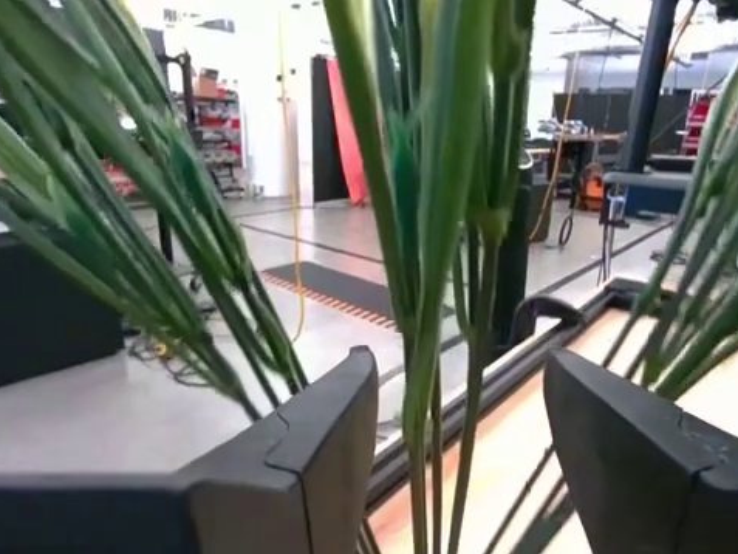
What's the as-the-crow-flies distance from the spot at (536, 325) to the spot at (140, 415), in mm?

The straight-line distance between the spot at (536, 325) and the spot at (140, 415) is 1773 mm.

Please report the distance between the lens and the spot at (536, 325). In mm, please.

Along the camera's viewing axis, the spot at (536, 325) is 564 mm out.

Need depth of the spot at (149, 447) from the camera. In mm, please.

By my estimate, the spot at (149, 447) is 1738 mm from the camera.

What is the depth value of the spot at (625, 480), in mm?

Looking through the camera, the spot at (625, 480) is about 69 mm away.

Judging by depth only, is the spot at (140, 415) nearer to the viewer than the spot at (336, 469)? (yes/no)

No.

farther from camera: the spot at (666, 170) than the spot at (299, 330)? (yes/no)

No.

